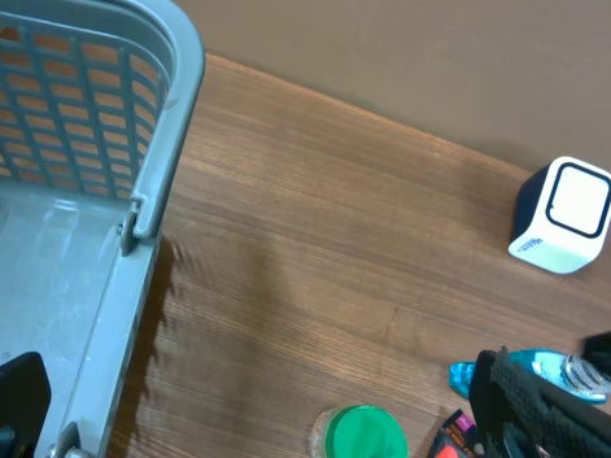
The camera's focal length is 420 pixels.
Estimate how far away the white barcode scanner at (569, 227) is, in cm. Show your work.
Actual size ≈ 14.0 cm
Edge pixels: (554, 271), (591, 165)
Size in pixels = sqrt((591 - 554)^2 + (271 - 165)^2) = 112 px
Distance = focal length * actual size / size in pixels = 420 * 14.0 / 112 = 52.5 cm
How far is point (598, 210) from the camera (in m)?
0.508
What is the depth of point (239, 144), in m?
0.570
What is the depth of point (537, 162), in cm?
61.7
